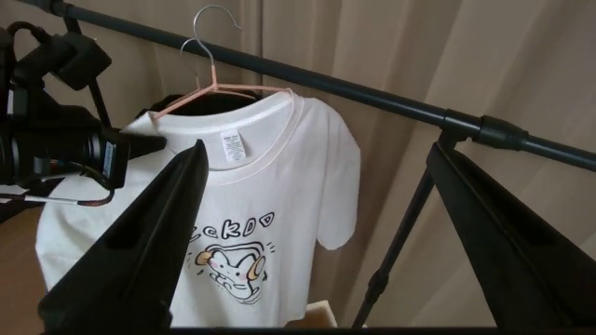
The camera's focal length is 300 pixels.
Taking depth into account, pixel (x=558, y=68) and pixel (x=183, y=24) are 0.767 metres apart.
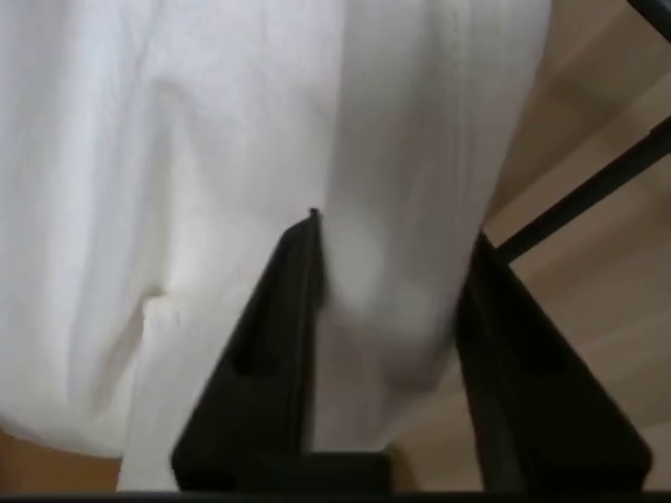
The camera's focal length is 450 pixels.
Taking depth into account, pixel (x=555, y=281) and pixel (x=643, y=344) are 0.149 metres apart.
